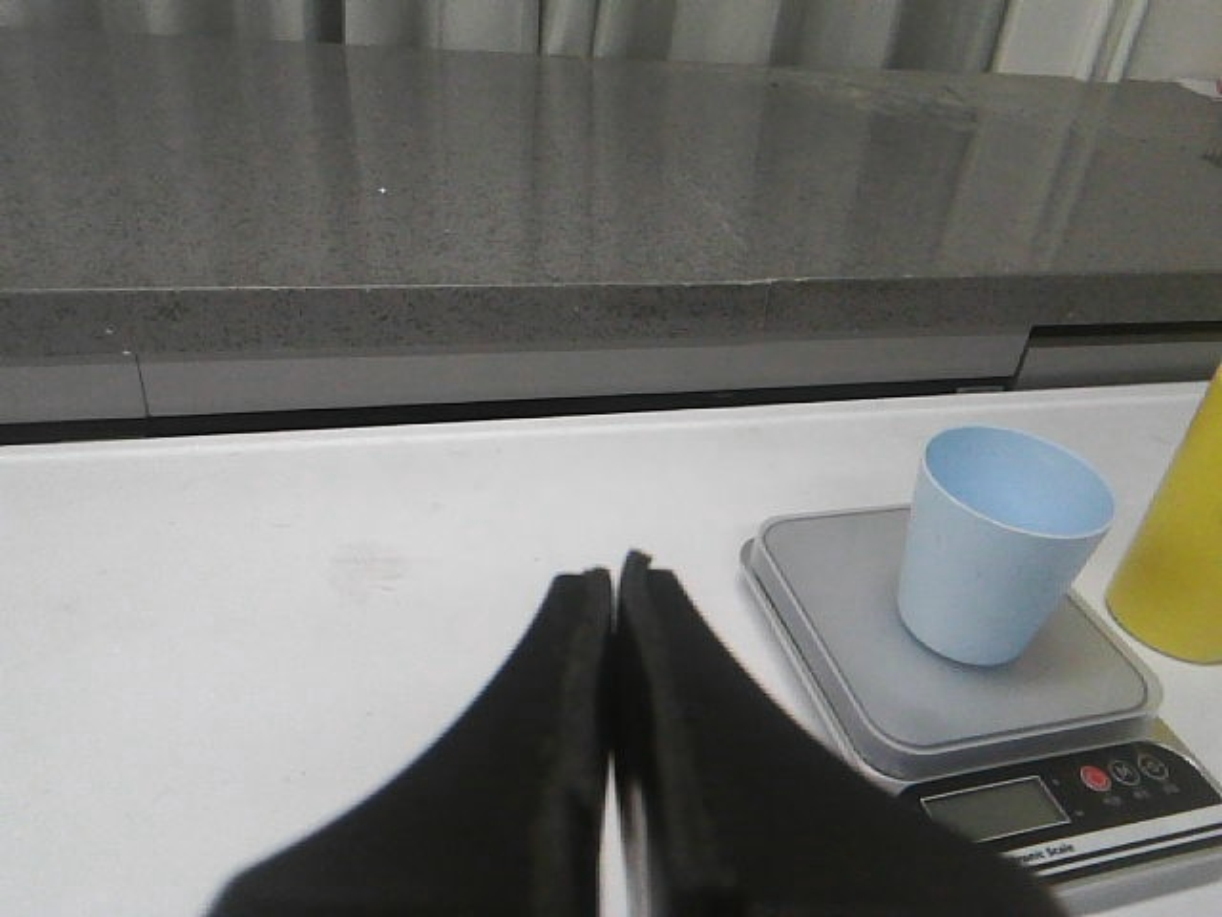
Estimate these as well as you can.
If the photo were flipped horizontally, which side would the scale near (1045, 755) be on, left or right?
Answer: left
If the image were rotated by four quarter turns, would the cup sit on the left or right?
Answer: right
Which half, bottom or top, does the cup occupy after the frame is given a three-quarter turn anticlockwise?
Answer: bottom
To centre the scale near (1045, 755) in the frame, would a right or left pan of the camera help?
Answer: right
